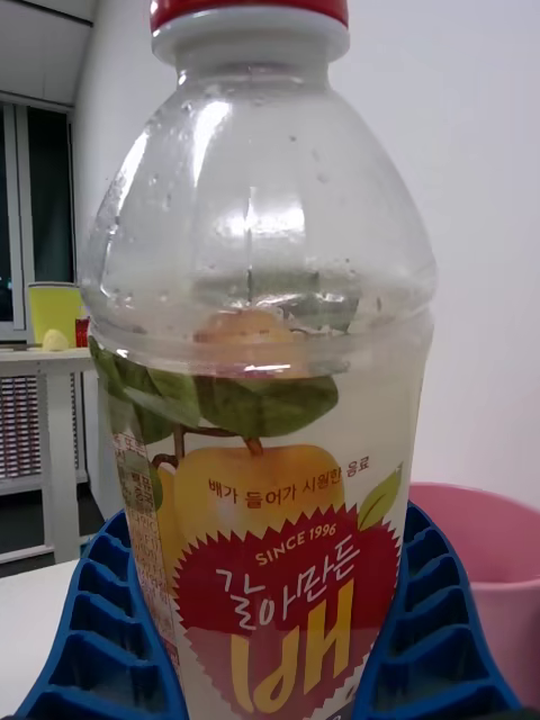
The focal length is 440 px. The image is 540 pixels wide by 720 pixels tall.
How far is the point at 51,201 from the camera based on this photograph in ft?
10.350

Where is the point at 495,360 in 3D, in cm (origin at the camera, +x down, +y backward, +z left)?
(-0.3, -43.7, -22.9)

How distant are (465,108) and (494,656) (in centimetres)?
48.2

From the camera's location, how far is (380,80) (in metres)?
0.551

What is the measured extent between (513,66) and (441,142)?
0.088 metres

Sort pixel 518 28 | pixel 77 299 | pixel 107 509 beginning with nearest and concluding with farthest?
pixel 518 28 < pixel 77 299 < pixel 107 509

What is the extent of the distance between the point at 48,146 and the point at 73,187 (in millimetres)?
382

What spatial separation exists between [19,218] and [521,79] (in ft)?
11.330

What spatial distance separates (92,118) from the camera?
7.408 feet

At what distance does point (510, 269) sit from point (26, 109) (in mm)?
3667

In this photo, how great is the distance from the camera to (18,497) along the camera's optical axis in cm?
299.5

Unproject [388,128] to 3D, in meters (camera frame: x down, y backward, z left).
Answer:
(-0.291, -0.543, -0.153)

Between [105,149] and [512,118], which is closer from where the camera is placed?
[512,118]

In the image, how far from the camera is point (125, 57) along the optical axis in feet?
5.447

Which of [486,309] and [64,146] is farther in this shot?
[64,146]

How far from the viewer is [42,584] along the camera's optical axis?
25.26 inches

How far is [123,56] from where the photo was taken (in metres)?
1.695

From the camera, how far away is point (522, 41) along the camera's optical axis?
0.400 metres

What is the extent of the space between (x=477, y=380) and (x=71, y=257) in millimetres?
3317

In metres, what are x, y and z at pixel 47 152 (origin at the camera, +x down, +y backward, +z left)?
(-1.507, -3.118, 1.551)

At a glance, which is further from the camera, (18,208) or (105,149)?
(18,208)

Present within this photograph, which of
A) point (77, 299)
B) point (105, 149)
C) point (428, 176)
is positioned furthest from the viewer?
point (105, 149)

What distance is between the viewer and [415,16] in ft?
1.642
